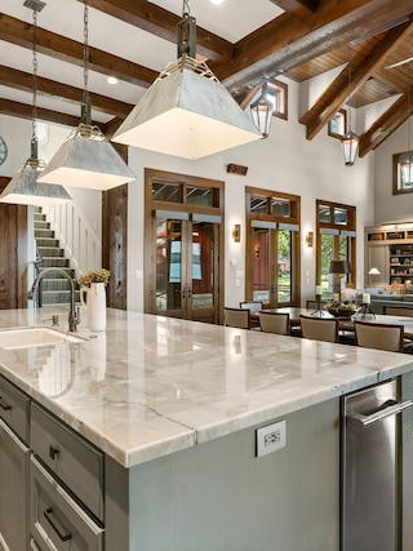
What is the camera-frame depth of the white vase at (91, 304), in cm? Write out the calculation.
Edges: (93, 282), (94, 331)
Real span across the view ≈ 31.6 cm
Span in pixels = √((94 - 93)² + (331 - 282)²) = 49 px
Focal length ≈ 430 px
Depth = focal length × real span / span in pixels = 430 × 31.6 / 49 = 277.3 cm
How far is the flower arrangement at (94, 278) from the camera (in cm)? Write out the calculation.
Edges: (77, 280), (110, 276)
Real span across the view ≈ 22.0 cm
Span in pixels = √((110 - 77)² + (280 - 276)²) = 33 px
Depth = focal length × real span / span in pixels = 430 × 22.0 / 33 = 286.7 cm
